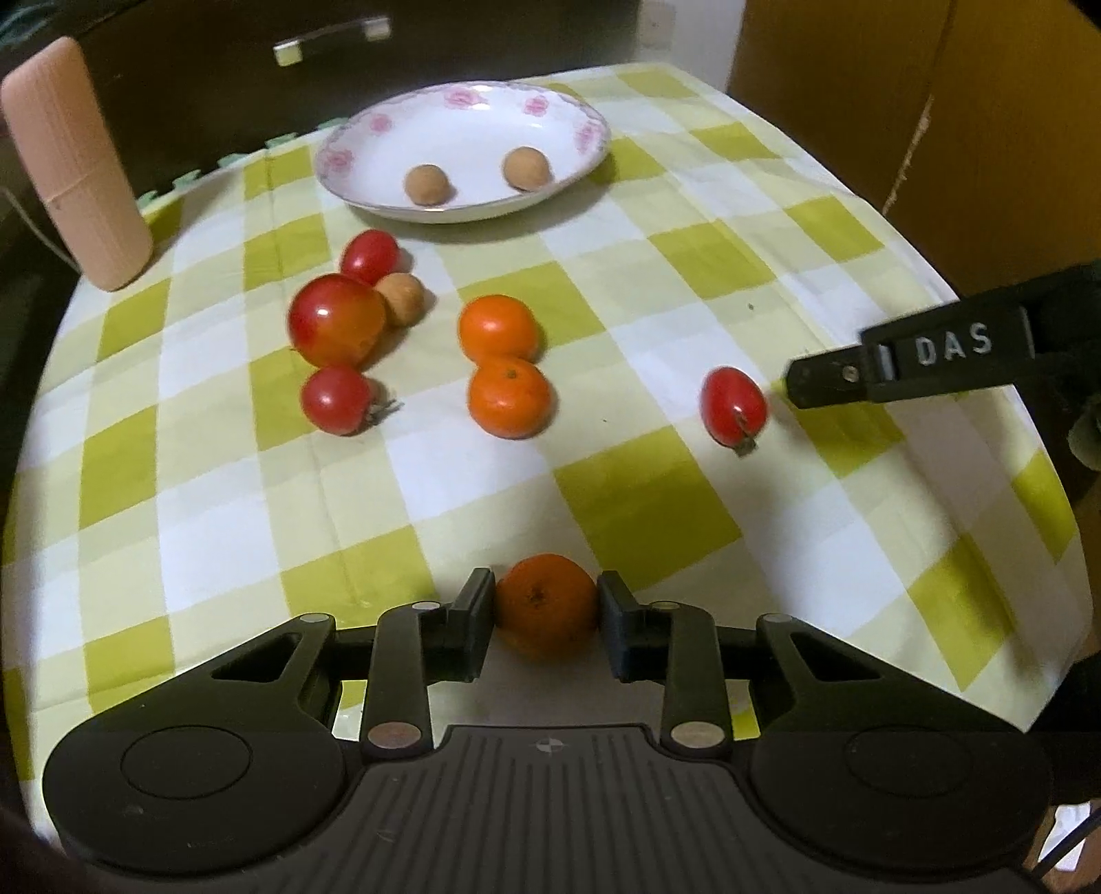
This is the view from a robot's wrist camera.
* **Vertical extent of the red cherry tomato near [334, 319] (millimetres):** 37
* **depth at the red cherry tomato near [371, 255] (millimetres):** 226
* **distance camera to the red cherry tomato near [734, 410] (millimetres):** 193
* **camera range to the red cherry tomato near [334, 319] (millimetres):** 192
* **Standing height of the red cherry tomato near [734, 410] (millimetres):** 21
